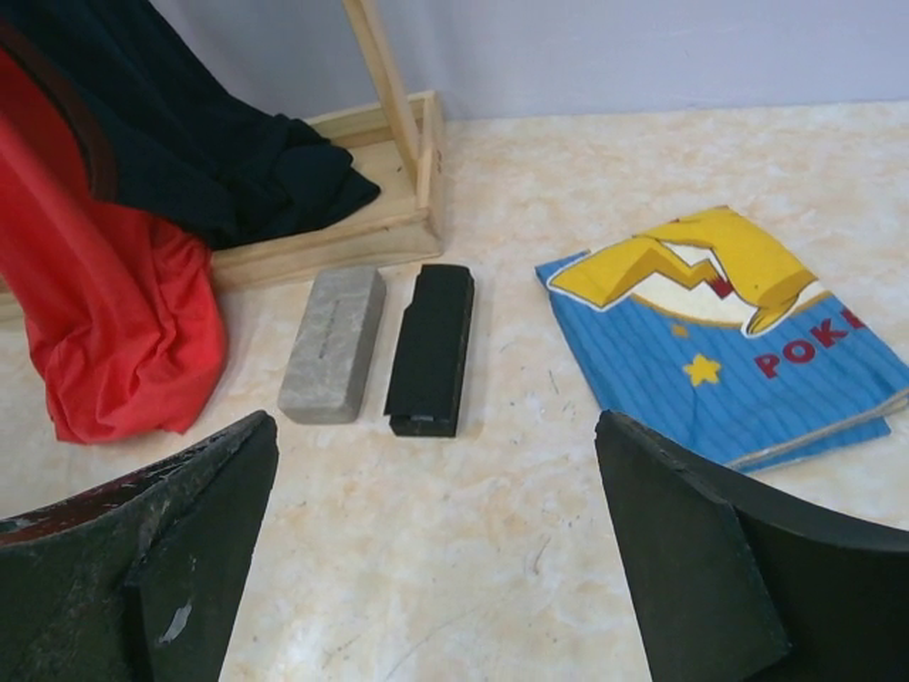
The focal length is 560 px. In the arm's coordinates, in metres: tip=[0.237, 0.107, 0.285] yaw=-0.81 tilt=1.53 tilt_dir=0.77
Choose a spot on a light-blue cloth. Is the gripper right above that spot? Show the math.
Light-blue cloth: pixel (632, 348)
Going straight down, the gripper lands at: (542, 627)
Gap right in the picture ~ 0.094 m
Gap up in the picture ~ 0.193 m
Picture right, in the arm's axes = (cos(yaw), sin(yaw)) = (cos(-0.81), sin(-0.81)) = (0.689, -0.724)
Picture up, in the arm's axes = (-sin(yaw), cos(yaw)) = (0.724, 0.689)
Move = gap right * picture right + gap up * picture up = 0.094 * (0.689, -0.724) + 0.193 * (0.724, 0.689) = (0.204, 0.065) m
New position = tip + move = (0.237, 0.107) + (0.204, 0.065) = (0.441, 0.172) m
Distance to move = sqrt(0.204**2 + 0.065**2) = 0.214 m
Lined up (within 0.02 m)? 0.214 >= 0.02, so no
